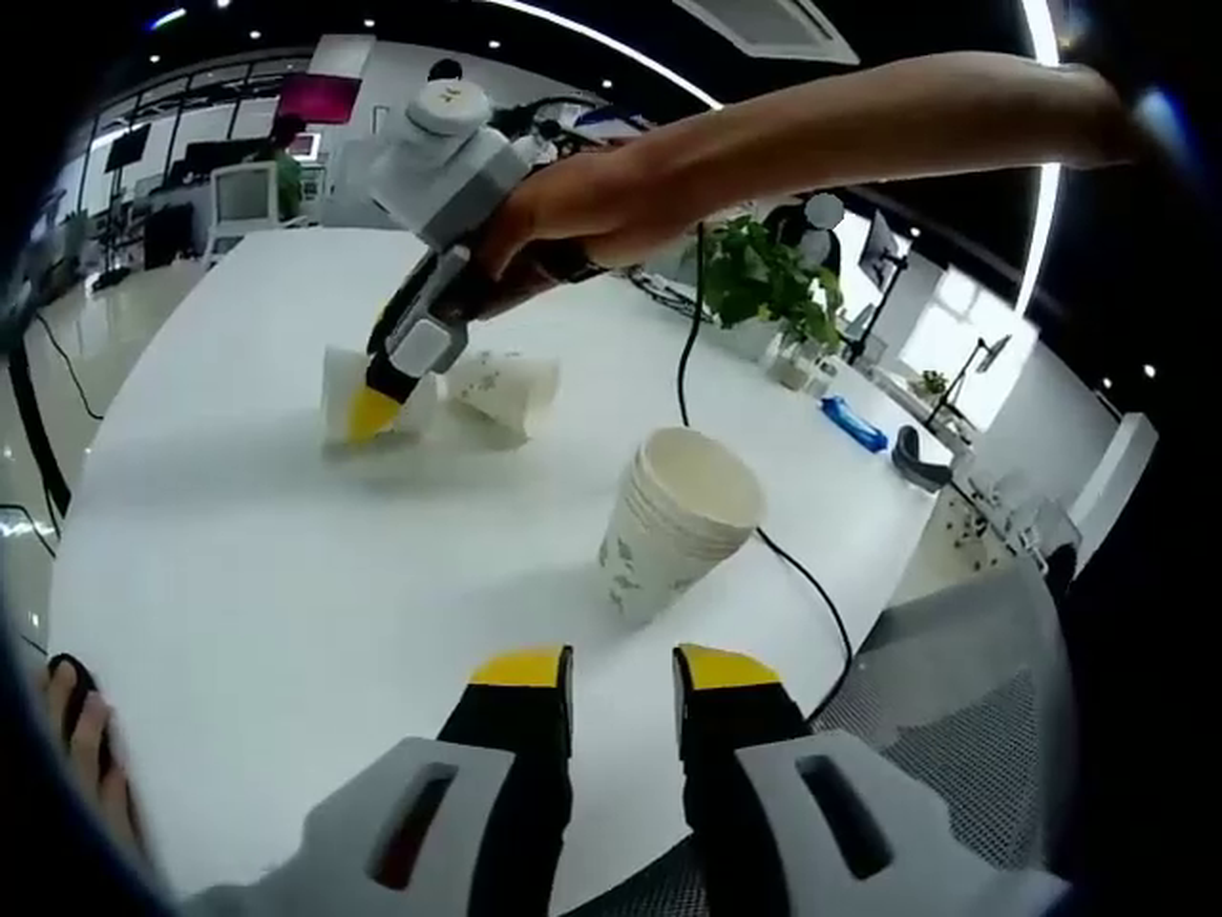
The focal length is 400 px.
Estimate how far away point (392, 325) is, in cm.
23.7
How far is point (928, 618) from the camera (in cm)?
29.7
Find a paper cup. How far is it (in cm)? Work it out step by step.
Location: (506, 386)
Endpoints: (487, 415), (519, 356)
Size in the image = sqrt((519 - 487)^2 + (415 - 356)^2) = 67 px
Physical size: about 5.5 cm
Distance = focal length * physical size / size in the image = 400 * 5.5 / 67 = 32.8 cm
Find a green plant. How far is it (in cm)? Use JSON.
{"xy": [757, 277], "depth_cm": 72.3}
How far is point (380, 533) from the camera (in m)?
0.216
